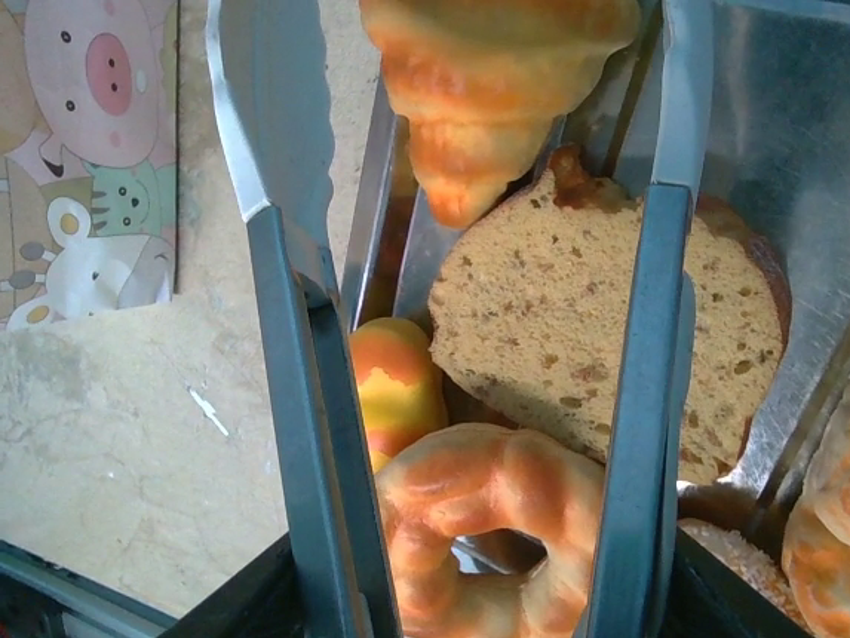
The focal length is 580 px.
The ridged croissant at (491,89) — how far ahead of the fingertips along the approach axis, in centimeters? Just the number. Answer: 10.4
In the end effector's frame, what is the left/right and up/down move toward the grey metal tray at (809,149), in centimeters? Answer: 9.3 right; 4.8 up
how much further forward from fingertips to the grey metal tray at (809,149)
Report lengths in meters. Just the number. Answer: 0.105
